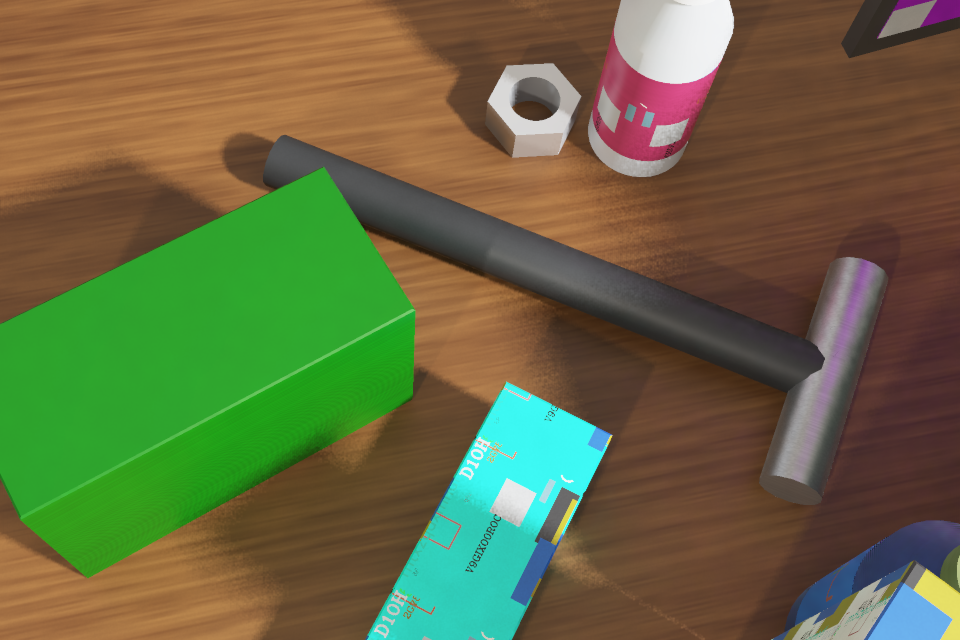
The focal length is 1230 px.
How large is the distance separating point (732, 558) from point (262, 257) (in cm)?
23.3

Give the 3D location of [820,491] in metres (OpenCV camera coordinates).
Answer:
(0.141, 0.071, 0.510)

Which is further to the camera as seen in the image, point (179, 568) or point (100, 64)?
point (100, 64)

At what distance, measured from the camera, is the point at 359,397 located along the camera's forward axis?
1.626 feet

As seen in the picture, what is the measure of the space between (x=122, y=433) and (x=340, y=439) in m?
0.12

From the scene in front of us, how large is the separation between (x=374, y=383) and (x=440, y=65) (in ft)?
0.63

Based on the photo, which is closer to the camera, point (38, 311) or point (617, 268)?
point (38, 311)

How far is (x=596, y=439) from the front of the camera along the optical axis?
19.49 inches

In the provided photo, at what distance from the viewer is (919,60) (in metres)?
0.63

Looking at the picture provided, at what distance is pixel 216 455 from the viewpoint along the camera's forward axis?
46.1 centimetres

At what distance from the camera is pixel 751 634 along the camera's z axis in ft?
1.66

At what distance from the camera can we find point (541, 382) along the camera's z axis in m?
0.55

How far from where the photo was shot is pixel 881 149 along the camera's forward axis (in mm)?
603

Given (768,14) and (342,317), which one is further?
(768,14)

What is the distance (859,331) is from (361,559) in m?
0.23

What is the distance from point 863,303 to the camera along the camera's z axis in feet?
1.77

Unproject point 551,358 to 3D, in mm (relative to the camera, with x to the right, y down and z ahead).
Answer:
(32, 17, 550)
